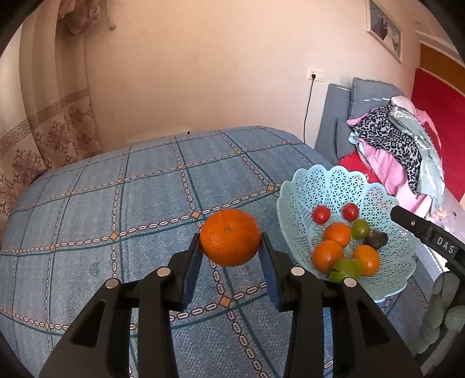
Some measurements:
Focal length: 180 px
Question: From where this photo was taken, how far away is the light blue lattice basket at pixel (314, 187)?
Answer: Approximately 26 centimetres

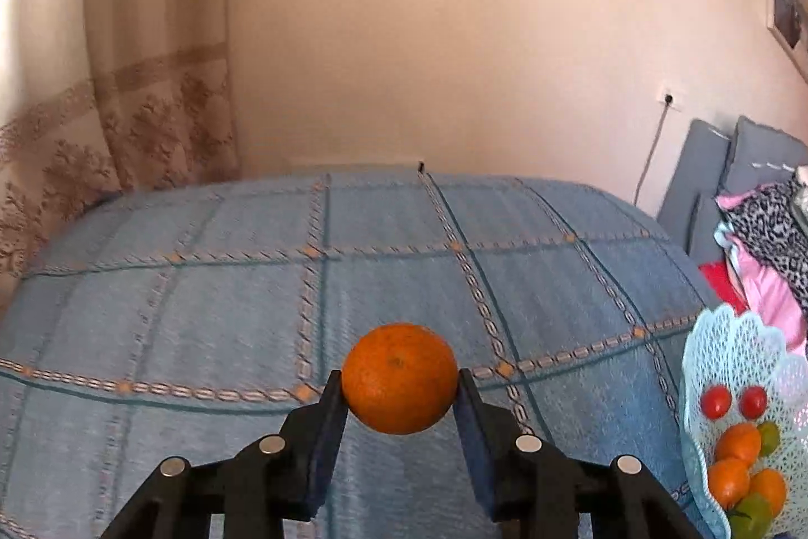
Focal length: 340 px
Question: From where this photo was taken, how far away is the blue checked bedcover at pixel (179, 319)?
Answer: Approximately 21 centimetres

